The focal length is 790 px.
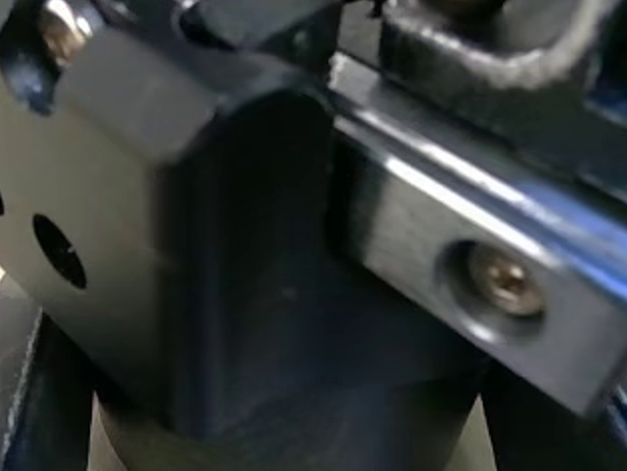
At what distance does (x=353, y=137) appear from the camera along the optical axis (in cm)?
5.1

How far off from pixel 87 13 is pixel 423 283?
27 millimetres

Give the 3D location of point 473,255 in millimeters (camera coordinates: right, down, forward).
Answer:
(10, 1, 51)

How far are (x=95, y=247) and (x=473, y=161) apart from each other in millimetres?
25

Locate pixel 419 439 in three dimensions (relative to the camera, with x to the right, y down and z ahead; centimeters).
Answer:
(1.0, 1.9, 7.8)

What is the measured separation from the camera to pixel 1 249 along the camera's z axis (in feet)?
0.200

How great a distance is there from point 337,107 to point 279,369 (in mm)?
19

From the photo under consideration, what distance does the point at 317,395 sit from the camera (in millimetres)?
66

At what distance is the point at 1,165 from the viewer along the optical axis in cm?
5.4

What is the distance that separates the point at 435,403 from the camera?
76 mm

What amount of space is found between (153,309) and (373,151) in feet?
0.056

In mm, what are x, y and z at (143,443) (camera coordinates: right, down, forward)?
(-17, 20, 76)

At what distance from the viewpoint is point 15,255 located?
0.060 metres

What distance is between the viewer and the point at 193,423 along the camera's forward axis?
0.055 meters

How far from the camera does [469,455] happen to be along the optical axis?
98mm

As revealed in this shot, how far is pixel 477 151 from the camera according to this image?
1.98 inches
